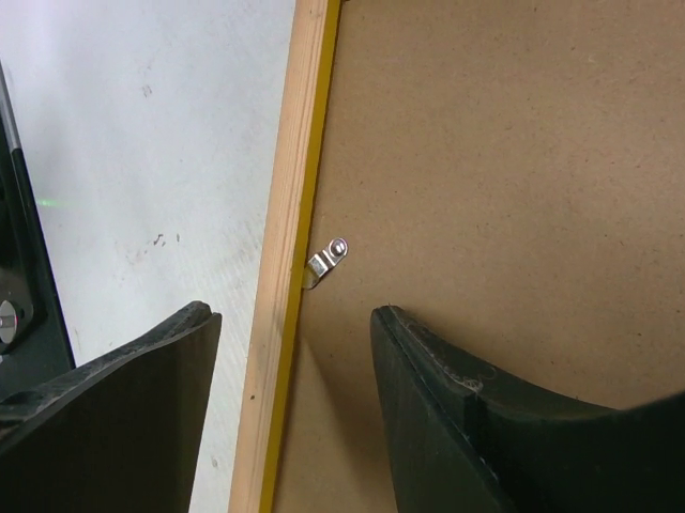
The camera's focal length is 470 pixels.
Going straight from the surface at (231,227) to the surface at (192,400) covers 10.6 centimeters.
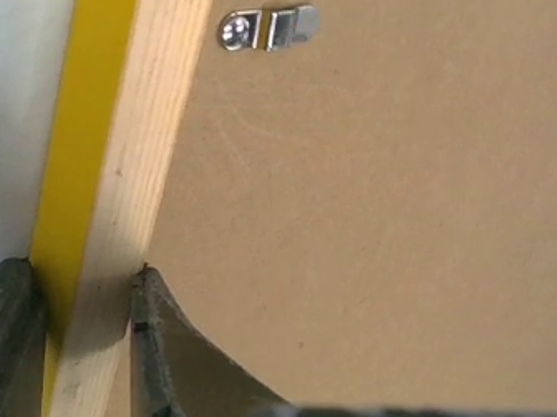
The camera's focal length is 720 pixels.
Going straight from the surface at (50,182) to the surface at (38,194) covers 0.5 centimeters.
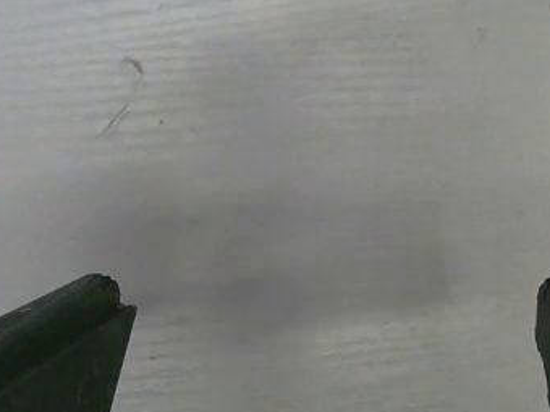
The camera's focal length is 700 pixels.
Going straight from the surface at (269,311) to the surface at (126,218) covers 4.6 centimeters.
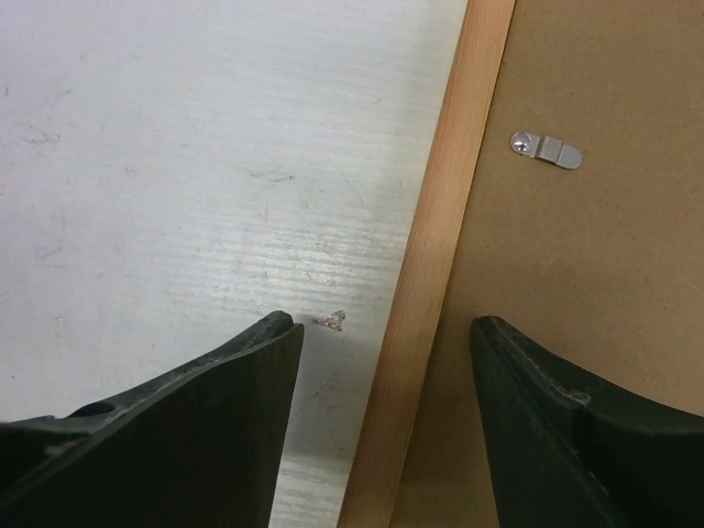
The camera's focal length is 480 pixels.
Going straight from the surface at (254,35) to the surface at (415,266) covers 10.2 centimeters.
